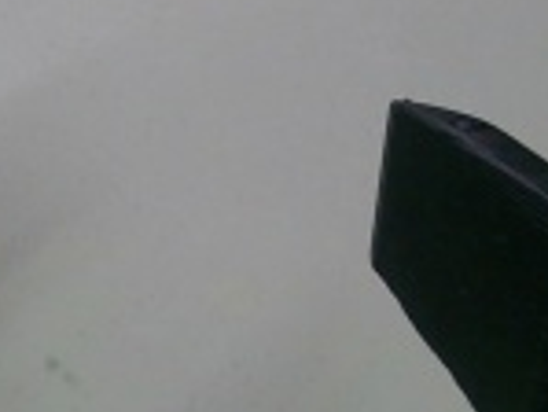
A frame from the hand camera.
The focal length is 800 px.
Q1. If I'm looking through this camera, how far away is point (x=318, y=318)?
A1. 188mm or so.

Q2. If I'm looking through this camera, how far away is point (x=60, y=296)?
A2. 151mm or so.

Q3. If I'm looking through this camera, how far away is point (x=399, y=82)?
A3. 242mm or so.

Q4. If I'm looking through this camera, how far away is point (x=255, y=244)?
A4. 186mm or so.

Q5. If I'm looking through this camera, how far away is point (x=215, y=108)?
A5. 195mm or so.

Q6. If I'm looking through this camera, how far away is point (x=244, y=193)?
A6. 190mm or so.

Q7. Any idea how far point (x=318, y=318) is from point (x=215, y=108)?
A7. Around 54mm.

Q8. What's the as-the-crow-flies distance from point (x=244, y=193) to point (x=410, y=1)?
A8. Somewhere around 107mm.

